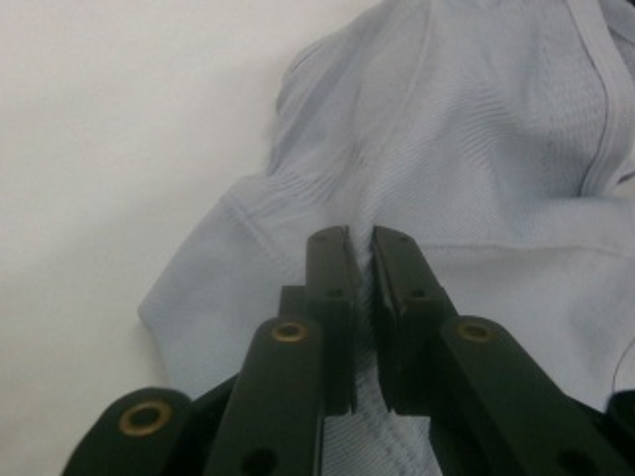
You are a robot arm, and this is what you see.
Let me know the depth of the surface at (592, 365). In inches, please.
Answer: Roughly 6.2 inches.
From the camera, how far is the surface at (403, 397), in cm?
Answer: 8.0 centimetres from the camera.
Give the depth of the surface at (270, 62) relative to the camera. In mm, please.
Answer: Around 265 millimetres.
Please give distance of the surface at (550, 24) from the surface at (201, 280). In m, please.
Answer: Somewhere around 0.174 metres.
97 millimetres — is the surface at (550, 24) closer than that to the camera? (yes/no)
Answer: no
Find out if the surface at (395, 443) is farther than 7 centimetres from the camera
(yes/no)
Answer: yes
